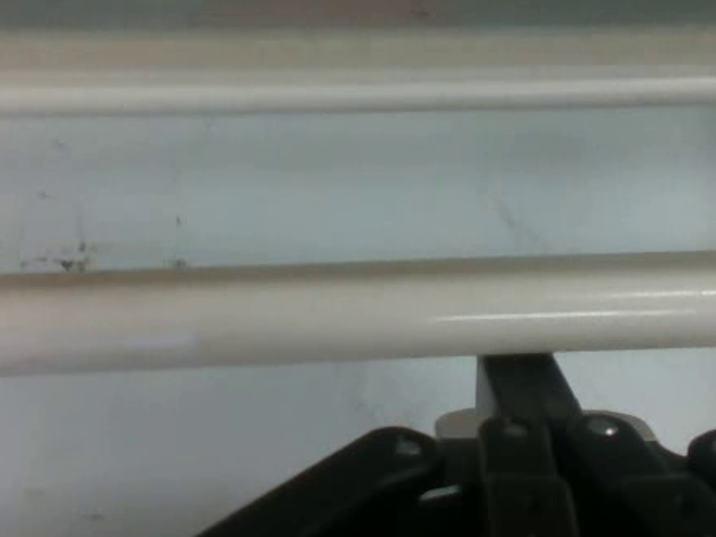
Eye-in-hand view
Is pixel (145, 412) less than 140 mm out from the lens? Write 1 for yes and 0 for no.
0
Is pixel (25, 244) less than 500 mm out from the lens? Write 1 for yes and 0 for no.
1
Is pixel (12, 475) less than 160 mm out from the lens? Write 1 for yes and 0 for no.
0
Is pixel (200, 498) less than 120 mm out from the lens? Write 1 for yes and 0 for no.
0
